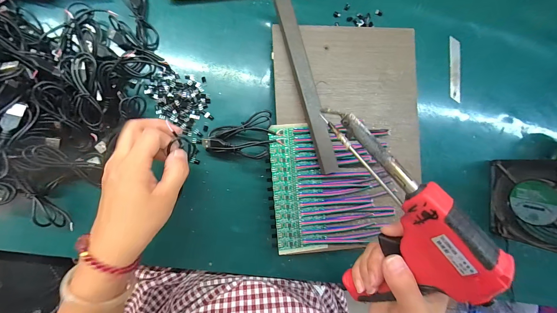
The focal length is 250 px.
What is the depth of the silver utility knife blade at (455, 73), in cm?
39.3
